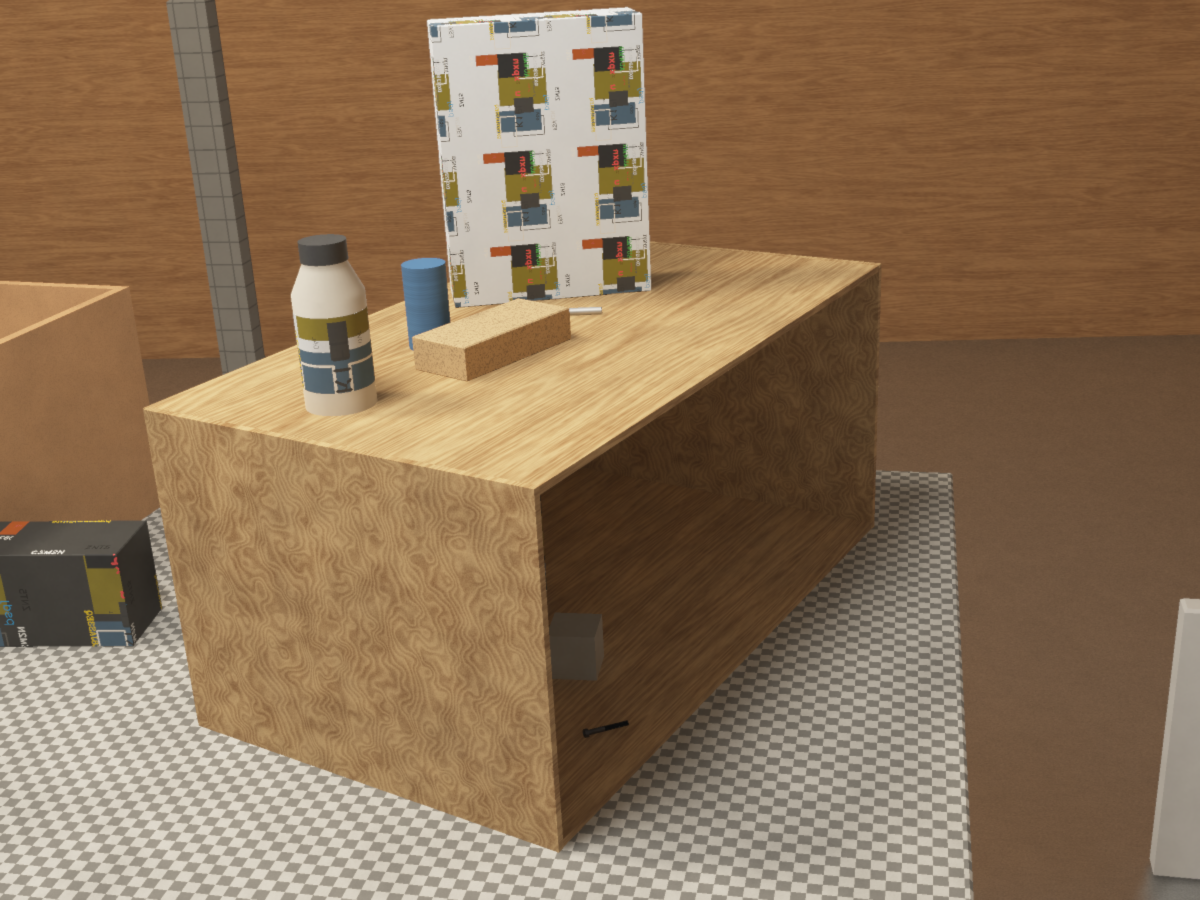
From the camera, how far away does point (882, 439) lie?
11.117ft

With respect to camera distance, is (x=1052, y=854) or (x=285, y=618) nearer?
(x=285, y=618)

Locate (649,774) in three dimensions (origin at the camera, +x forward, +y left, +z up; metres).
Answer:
(0.944, -0.033, -0.215)

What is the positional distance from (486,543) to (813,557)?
1.558 ft

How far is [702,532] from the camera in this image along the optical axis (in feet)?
4.19

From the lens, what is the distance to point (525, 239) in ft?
3.67

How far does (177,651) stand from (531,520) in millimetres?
465

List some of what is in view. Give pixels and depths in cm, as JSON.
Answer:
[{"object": "cube", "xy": [576, 646], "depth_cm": 104.0}, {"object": "box", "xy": [542, 154], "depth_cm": 109.6}]

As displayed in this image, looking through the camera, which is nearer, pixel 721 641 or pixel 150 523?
pixel 721 641

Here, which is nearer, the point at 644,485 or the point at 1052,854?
the point at 644,485

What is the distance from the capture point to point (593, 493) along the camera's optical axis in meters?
1.37

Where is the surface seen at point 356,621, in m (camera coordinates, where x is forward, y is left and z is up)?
(0.897, 0.153, -0.108)

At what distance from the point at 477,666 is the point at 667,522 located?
46.9 centimetres

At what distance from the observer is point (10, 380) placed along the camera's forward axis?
118.6 centimetres

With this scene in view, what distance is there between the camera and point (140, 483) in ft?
4.48

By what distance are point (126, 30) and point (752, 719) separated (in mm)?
3487

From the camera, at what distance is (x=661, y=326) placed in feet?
3.47

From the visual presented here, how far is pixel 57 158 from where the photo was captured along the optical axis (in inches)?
159.36
